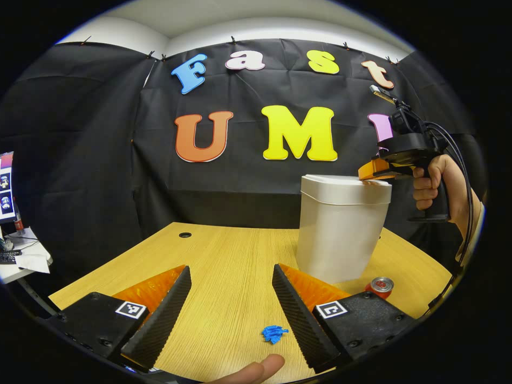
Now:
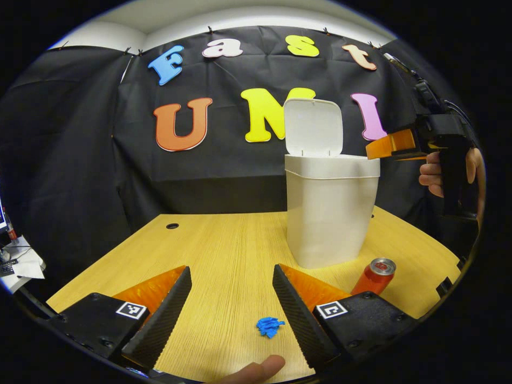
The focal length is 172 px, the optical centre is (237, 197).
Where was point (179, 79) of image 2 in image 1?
[201, 89]
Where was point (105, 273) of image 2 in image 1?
[113, 276]
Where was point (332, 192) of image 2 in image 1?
[343, 214]
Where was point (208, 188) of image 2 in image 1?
[223, 201]
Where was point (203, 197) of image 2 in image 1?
[217, 209]
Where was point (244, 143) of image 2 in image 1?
[261, 160]
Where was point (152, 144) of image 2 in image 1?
[172, 153]
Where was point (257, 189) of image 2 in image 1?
[271, 204]
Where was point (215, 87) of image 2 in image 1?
[237, 100]
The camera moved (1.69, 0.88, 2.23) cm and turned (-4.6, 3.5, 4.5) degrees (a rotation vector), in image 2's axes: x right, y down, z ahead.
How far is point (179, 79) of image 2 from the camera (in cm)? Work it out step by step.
In image 1: (201, 89)
Lens distortion: too large to triangulate
Depth by eye ≈ 71.1 cm
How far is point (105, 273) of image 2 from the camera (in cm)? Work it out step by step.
In image 1: (113, 276)
Lens distortion: too large to triangulate
Depth by eye ≈ 31.7 cm
